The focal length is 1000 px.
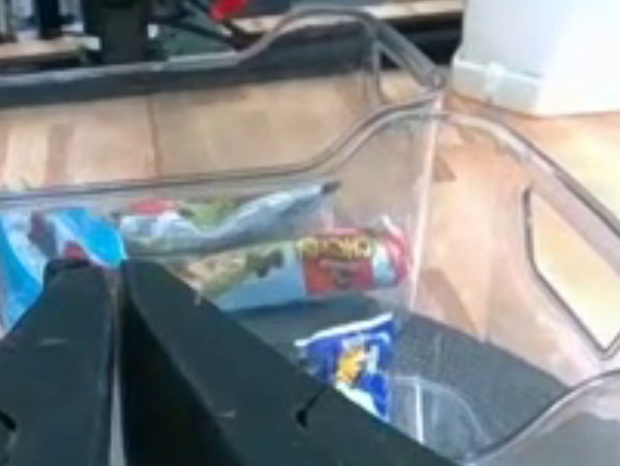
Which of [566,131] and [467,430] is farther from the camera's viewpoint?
[566,131]

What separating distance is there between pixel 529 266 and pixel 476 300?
4.2 centimetres

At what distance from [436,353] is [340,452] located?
373 mm

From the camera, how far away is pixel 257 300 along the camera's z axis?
0.444 metres

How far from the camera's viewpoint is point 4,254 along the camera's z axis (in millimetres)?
451

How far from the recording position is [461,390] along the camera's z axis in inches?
16.46

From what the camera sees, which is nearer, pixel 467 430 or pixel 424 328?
pixel 467 430

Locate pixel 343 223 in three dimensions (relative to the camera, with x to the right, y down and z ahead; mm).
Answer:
(15, -5, 531)

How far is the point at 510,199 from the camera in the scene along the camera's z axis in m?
0.571

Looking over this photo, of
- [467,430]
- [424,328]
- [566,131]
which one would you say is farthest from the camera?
[566,131]

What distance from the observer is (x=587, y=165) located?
616mm

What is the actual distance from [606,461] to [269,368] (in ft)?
1.025

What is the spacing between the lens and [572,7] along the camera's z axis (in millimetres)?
653

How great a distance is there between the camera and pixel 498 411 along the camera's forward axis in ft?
1.331

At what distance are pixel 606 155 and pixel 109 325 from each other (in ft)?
1.865

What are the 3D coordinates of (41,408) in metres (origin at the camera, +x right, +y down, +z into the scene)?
(-0.019, 0.013, 0.070)

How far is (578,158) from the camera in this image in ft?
2.053

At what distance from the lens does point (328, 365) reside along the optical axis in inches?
15.35

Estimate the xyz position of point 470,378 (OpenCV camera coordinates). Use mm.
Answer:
(58, 55, 425)

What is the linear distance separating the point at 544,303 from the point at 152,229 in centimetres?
17.3

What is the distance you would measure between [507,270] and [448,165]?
0.129 m

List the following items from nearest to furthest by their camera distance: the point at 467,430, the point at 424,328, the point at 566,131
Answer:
the point at 467,430
the point at 424,328
the point at 566,131
